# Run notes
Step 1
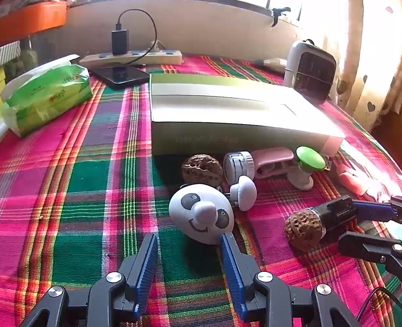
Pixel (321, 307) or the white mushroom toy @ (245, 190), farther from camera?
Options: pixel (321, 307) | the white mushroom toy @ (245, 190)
the white mushroom toy @ (245, 190)
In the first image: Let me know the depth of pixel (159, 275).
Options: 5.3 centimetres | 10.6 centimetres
10.6 centimetres
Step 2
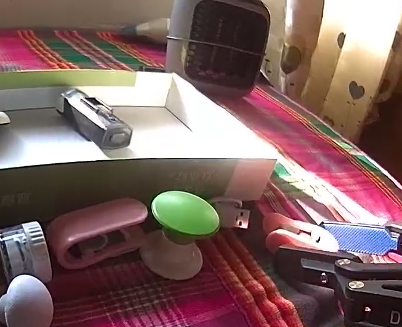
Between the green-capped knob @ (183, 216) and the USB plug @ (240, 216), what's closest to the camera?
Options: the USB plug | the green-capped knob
the green-capped knob
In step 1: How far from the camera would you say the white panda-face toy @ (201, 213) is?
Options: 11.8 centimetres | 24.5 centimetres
11.8 centimetres
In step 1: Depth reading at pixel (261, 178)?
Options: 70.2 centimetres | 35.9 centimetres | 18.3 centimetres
18.3 centimetres
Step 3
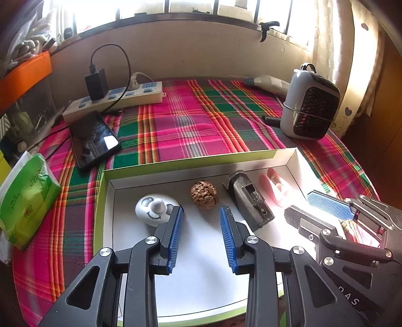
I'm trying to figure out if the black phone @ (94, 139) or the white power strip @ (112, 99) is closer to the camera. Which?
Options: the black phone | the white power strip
the black phone
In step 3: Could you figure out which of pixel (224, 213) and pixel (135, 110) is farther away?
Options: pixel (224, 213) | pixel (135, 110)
pixel (135, 110)
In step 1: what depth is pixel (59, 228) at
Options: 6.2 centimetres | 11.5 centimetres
11.5 centimetres
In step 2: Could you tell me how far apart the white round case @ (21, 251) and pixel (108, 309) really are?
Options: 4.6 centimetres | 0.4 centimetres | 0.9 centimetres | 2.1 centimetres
4.6 centimetres
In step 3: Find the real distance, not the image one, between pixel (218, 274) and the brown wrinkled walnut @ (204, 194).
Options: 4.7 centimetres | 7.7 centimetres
7.7 centimetres
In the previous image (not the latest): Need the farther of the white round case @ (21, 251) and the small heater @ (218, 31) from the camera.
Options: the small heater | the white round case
the small heater
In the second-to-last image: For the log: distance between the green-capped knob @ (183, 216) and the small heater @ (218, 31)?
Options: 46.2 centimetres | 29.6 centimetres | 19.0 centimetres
29.6 centimetres
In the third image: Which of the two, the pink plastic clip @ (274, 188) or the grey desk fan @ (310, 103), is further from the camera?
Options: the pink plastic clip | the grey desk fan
the grey desk fan
